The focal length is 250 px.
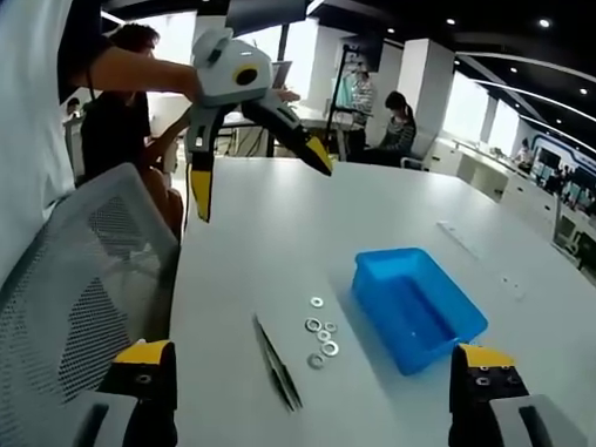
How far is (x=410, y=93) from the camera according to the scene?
11.674 feet

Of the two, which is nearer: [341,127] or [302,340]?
[302,340]

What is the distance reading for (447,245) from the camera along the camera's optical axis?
477 millimetres

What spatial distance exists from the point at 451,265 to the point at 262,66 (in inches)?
17.92

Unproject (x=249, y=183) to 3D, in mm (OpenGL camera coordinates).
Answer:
(-125, 102, -623)

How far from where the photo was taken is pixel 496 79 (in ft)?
10.585

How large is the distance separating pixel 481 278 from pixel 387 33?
4.796 m

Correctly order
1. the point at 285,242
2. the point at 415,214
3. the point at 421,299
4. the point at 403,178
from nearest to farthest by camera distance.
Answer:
the point at 421,299
the point at 285,242
the point at 415,214
the point at 403,178

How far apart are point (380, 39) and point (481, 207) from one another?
150.7 centimetres

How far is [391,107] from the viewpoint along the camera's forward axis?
202.6 centimetres

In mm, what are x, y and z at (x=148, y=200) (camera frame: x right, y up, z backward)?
(-224, 37, -322)

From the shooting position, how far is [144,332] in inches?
9.11

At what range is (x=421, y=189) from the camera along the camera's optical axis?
0.785 meters

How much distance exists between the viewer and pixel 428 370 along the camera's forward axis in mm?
221

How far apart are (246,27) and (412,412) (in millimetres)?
1262

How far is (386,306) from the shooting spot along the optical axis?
0.256 m

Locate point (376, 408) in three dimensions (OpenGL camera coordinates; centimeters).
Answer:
(7.3, -18.0, -18.3)

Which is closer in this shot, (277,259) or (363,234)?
(277,259)

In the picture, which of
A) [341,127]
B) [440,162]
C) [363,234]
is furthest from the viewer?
[440,162]

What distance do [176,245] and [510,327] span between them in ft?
1.890

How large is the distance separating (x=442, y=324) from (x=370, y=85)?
2582mm

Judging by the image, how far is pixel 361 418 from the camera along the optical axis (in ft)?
0.574

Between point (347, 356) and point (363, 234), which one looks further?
point (363, 234)
